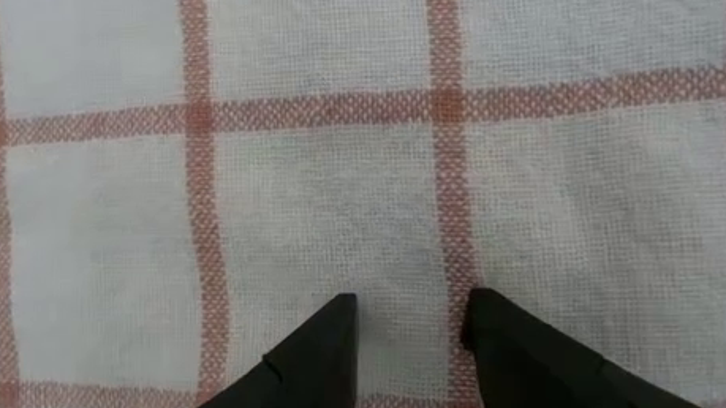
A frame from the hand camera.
Query: The point at 704,249 and the cloth at pixel 407,253: distance?
Result: 5.6 cm.
Query: Which is the more faraway one, the point at 704,249 or the point at 94,3?
Result: The point at 94,3.
Query: Distance of the cloth at pixel 407,253 from the lens?
Result: 10.4 cm.
Query: Guess how far the point at 149,298 is from the lens.
Result: 11.4 cm.
Query: The point at 410,261 is less than 5 cm from camera, true? Yes or no?
Result: No.
